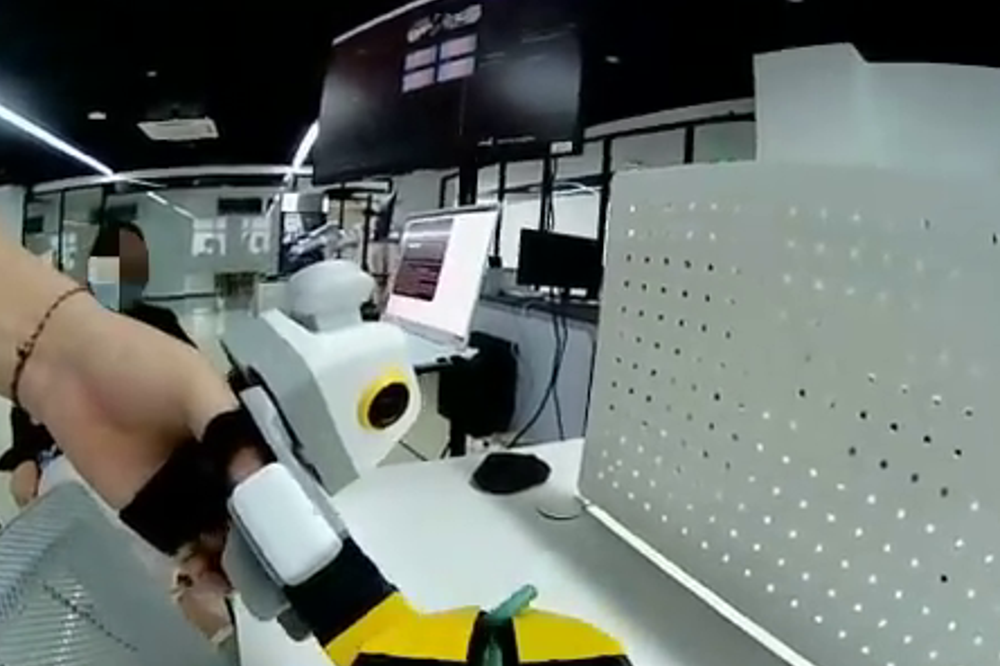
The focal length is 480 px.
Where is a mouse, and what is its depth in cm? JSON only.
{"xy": [510, 473], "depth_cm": 58.9}
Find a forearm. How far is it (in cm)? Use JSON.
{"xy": [75, 361], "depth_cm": 14.6}
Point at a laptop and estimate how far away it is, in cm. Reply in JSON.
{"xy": [440, 268], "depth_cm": 84.0}
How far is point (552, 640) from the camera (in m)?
0.09
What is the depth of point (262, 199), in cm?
487.8
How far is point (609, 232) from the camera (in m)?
0.47
